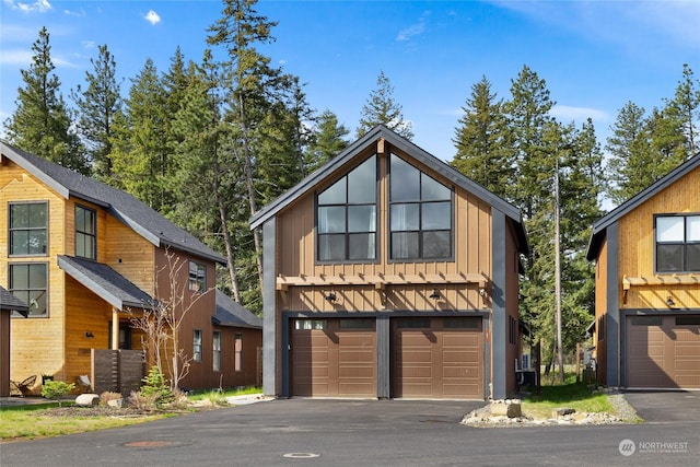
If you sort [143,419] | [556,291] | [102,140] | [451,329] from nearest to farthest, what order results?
[143,419] < [451,329] < [556,291] < [102,140]

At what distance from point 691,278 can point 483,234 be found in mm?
6957

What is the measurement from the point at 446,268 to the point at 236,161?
2831 centimetres

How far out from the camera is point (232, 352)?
37.7 meters

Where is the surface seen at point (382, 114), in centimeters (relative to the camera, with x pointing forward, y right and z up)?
(6488, 240, 886)

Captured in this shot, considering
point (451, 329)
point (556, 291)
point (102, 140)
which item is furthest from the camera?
point (102, 140)

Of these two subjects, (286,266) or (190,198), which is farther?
(190,198)

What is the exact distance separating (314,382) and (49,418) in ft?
29.9

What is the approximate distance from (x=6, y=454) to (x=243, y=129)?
117ft

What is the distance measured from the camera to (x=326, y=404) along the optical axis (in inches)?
939

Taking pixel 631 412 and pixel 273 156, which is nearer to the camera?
pixel 631 412

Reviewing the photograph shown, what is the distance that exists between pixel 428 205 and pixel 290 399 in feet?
23.2

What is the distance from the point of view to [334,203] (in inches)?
1048

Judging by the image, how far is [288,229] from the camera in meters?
26.9

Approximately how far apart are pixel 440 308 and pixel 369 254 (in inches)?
106

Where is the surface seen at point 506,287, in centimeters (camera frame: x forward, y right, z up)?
(2573, 463, -158)

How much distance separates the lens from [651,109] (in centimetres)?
6488

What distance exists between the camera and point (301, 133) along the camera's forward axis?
56625mm

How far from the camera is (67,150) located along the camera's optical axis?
55.8 m

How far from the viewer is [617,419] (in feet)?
59.8

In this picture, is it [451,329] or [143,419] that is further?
[451,329]

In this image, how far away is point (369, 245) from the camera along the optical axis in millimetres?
26297

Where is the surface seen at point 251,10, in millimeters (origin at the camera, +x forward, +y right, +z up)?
(48344, -5483, 12359)
